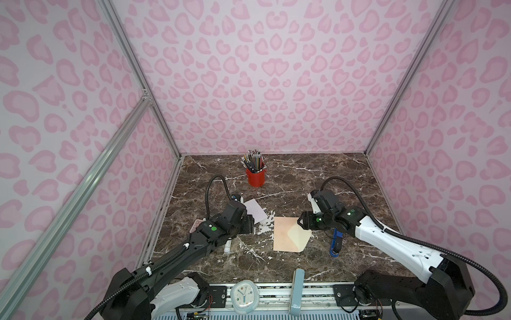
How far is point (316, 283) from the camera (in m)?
0.787
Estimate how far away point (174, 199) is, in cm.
103.2
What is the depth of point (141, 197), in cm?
93.7
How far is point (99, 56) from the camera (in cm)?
69.3
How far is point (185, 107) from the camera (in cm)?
103.1
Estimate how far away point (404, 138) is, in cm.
96.6
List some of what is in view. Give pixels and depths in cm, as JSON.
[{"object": "aluminium frame rail", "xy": [274, 303], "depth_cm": 73.6}, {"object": "coloured pencils bunch", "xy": [253, 160], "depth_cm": 99.2}, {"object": "white alarm clock", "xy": [245, 294], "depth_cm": 73.0}, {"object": "blue stapler", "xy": [332, 244], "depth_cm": 87.1}, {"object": "red pencil cup", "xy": [257, 180], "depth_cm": 105.2}]
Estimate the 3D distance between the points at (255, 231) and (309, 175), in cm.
44.1
